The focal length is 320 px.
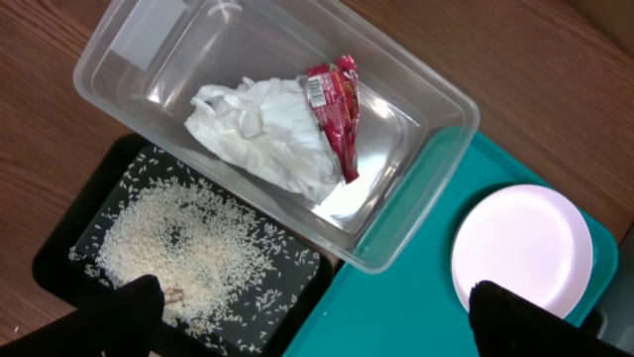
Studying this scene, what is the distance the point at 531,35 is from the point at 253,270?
0.455m

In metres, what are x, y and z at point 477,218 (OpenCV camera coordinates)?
(0.196, 0.048, 0.395)

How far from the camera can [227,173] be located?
34.5 centimetres

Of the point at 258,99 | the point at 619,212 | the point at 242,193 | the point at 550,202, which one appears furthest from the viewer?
the point at 619,212

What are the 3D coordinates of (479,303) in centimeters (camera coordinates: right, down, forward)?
(4.6, 3.5, 9.1)

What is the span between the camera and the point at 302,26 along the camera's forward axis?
0.365m

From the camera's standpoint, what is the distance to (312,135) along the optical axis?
0.355 metres

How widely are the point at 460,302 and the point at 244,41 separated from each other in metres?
0.415

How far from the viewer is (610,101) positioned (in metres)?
0.420

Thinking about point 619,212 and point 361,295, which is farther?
point 619,212

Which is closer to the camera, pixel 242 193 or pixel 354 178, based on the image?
pixel 242 193

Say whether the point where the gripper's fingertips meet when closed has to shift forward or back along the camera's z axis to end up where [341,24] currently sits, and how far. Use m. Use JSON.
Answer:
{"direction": "forward", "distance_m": 0.201}

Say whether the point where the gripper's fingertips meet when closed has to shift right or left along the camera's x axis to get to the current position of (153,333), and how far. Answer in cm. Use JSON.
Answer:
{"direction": "left", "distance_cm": 4.6}

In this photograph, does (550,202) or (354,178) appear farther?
(550,202)

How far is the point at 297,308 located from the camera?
1.273 feet

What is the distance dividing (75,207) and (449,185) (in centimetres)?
43.6

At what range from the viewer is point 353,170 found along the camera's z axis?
0.353 meters

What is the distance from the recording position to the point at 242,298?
0.381 metres

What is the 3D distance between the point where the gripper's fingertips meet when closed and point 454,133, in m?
0.273

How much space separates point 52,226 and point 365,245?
0.356m

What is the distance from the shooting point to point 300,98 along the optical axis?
1.152ft

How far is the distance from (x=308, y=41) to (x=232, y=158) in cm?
16.1

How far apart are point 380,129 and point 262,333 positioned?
285 millimetres

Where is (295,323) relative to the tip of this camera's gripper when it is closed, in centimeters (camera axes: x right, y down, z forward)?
(-2.7, 13.9, 29.0)

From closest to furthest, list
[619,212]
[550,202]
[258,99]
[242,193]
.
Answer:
[242,193]
[258,99]
[550,202]
[619,212]

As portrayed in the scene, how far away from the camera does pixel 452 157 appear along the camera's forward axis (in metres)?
0.296

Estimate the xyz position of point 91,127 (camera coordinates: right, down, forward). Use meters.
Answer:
(-0.255, -0.059, 0.358)
